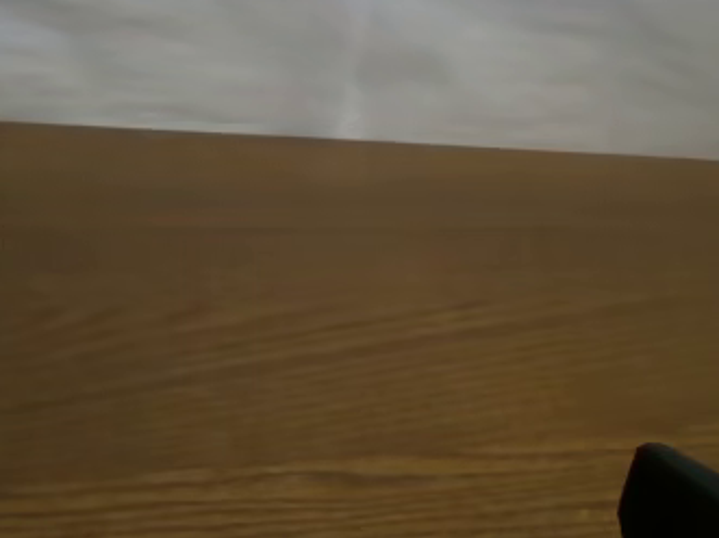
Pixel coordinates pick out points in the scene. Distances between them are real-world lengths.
- What's the straight distance from pixel (574, 304) over to pixel (598, 46)? Roughly is fine. Spell it out.
- three hundred thirty-four millimetres
- Pixel (574, 304) is how far from the camera? Roughly is fine. Spell it out.
- five hundred twenty-two millimetres
- hey which is further back, pixel (598, 46) or pixel (494, 224)
- pixel (598, 46)
- What depth would a depth sensor at the camera report for pixel (609, 178)? Roughly is fine. Spell it out.
- seven hundred fifty-six millimetres
- Say the depth of pixel (72, 291). Roughly is fine. Spell it out.
- four hundred three millimetres
- Determine whether pixel (544, 408) is positioned at a distance of less than 200 millimetres from the camera. Answer yes or no.
- no
